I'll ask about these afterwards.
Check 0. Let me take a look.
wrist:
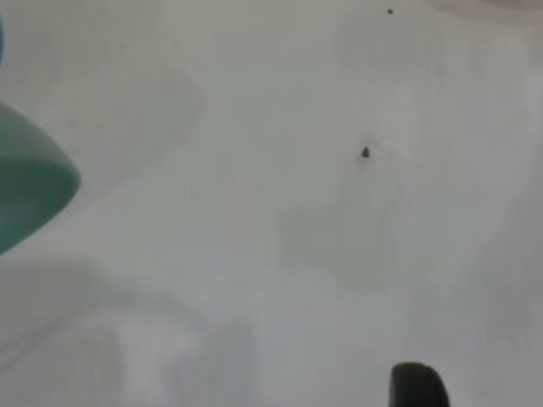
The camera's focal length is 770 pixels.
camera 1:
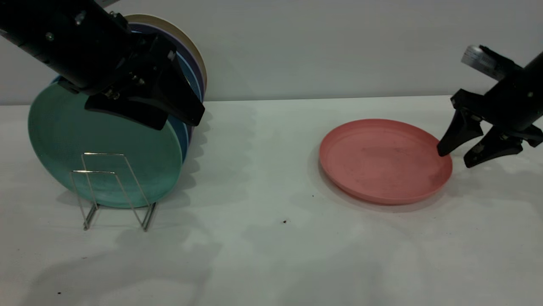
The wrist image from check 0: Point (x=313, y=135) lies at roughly three hundred thirty millimetres from the camera.
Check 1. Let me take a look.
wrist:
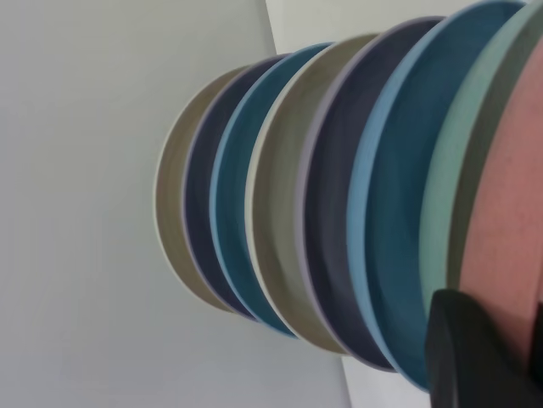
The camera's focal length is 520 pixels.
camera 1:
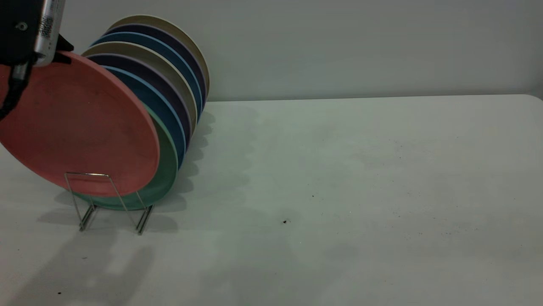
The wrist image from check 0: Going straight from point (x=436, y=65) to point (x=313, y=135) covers seventy-one millimetres.
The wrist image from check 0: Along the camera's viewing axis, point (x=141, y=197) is three hundred one millimetres out.
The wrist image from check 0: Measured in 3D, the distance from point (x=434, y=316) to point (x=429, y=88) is one hundred three millimetres.
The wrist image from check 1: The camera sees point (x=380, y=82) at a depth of two hundred seventy-three millimetres.
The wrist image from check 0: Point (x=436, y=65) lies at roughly three hundred fifty-five millimetres from the camera.
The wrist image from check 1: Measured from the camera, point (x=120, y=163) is four hundred fifty-one millimetres away.
